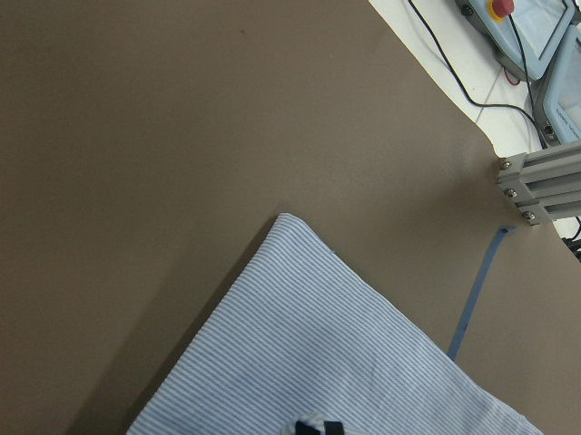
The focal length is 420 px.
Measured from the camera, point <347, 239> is 30 cm away.
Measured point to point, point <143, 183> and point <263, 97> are 10 cm apart.
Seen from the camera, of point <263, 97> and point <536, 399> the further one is point <536, 399>.
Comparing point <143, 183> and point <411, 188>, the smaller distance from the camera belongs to point <143, 183>.
